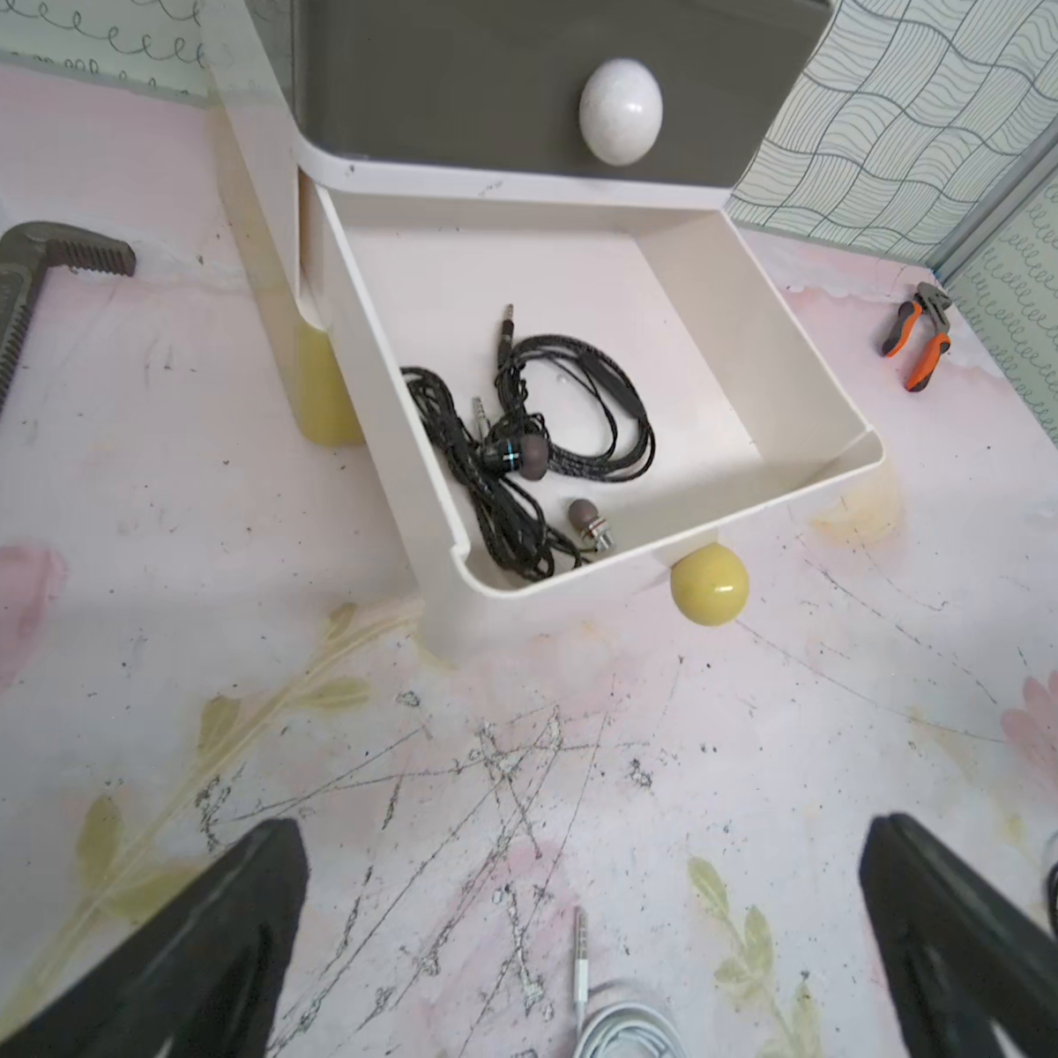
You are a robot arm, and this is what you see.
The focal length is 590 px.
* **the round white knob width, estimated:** 3 centimeters
